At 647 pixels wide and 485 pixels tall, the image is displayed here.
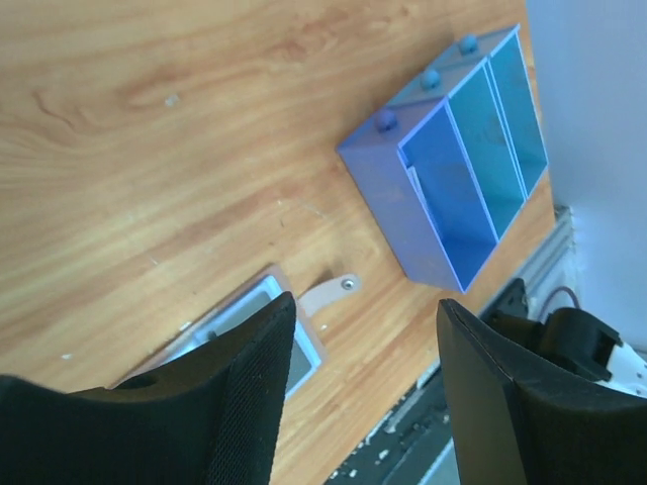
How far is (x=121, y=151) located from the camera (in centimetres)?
28.0

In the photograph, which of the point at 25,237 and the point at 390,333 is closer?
the point at 25,237

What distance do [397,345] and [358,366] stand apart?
58mm

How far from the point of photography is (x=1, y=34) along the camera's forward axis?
24.1 centimetres

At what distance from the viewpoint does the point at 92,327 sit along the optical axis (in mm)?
278

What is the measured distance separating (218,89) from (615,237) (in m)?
0.682

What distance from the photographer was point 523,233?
62.0 cm

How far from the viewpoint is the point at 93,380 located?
0.280 metres

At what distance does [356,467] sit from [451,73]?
0.397 m

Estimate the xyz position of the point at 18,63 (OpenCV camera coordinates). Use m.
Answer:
(-0.159, -0.094, 0.246)

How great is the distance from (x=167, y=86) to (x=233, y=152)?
5.9 centimetres

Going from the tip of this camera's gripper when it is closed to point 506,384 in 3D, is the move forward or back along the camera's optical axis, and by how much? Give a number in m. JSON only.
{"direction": "back", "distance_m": 0.076}

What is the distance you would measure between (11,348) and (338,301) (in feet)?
0.770

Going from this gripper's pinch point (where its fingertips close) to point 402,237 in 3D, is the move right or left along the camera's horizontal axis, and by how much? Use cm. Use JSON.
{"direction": "right", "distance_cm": 6.1}

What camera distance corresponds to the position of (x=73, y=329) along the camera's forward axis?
0.271m

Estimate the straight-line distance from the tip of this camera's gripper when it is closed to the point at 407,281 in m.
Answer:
0.324

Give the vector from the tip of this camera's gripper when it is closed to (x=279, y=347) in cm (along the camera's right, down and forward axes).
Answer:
(-2.7, 0.8, -2.9)

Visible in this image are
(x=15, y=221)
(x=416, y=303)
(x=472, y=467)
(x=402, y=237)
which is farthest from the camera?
(x=416, y=303)

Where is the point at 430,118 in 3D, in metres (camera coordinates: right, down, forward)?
(0.094, -0.109, 0.378)

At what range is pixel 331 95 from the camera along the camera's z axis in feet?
1.236

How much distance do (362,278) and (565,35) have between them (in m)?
0.483

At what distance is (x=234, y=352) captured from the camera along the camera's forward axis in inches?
3.71

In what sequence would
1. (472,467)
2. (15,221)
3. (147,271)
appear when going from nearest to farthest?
(472,467) < (15,221) < (147,271)

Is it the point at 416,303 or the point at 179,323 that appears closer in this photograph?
the point at 179,323

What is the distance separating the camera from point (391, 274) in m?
0.444

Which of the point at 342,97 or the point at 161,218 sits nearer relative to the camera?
the point at 161,218

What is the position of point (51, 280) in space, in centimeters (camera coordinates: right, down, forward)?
(-15.3, 2.2, 26.3)
